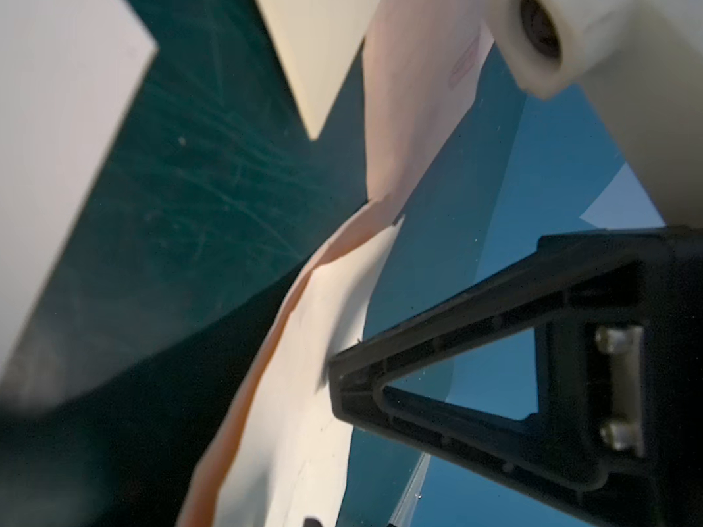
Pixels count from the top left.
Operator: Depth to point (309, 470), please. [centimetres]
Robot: 13.8 centimeters.
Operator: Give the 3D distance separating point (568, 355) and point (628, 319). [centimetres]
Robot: 1.5 centimeters.
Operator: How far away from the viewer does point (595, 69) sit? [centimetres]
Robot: 12.3 centimeters.
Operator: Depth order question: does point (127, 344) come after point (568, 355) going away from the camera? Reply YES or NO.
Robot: NO.
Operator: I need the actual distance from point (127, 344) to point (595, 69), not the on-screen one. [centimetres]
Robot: 12.4 centimeters.
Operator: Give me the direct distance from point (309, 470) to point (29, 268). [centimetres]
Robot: 11.9 centimeters.
